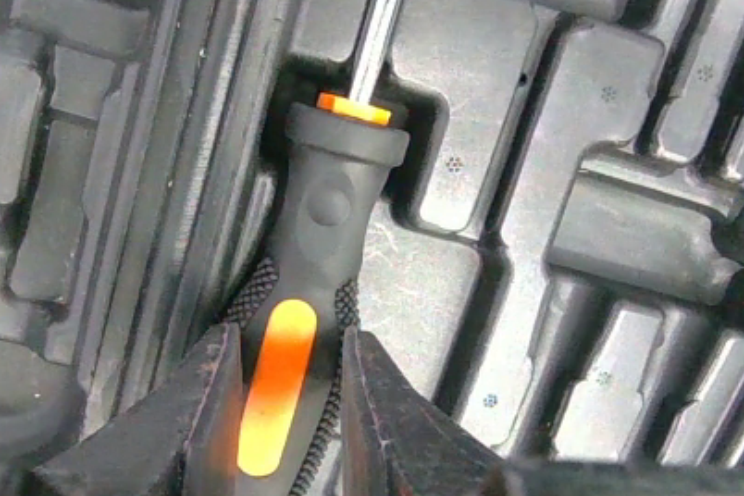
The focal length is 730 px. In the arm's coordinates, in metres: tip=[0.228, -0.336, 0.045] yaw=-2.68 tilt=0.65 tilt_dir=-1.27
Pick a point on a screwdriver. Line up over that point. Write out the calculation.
Screwdriver: pixel (297, 308)
Going straight down, the gripper lands at: (285, 343)
Gap right in the image ~ 0.001 m
Gap up in the image ~ 0.009 m
Image right, in the arm's axes = (cos(yaw), sin(yaw)) = (cos(-2.68), sin(-2.68)) = (-0.895, -0.445)
Image up, in the arm's axes = (-sin(yaw), cos(yaw)) = (0.445, -0.895)
Move = gap right * image right + gap up * image up = 0.001 * (-0.895, -0.445) + 0.009 * (0.445, -0.895) = (0.003, -0.008) m
Goal = tip + move = (0.228, -0.336) + (0.003, -0.008) = (0.231, -0.344) m
Length of the move = sqrt(0.003**2 + (-0.008)**2) = 0.009 m
Lined up before the move (within 0.02 m)? 0.009 < 0.02, so yes
